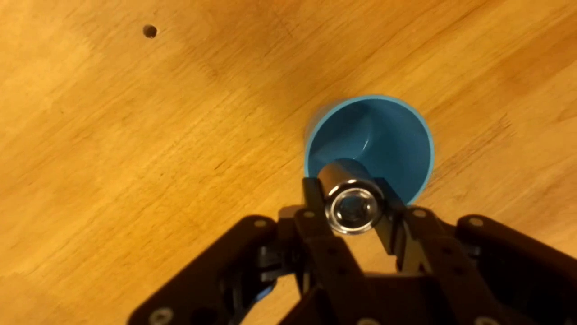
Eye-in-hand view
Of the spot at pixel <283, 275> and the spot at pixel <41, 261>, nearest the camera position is the spot at pixel <283, 275>.
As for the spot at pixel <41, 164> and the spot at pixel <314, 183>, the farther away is the spot at pixel <41, 164>.
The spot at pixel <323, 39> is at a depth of twenty-five centimetres.
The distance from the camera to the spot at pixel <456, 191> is thirty centimetres.
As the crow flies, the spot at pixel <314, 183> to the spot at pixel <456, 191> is twenty centimetres.
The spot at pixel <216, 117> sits twenty-seven centimetres from the camera.
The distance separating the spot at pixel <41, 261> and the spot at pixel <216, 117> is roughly twenty-one centimetres.
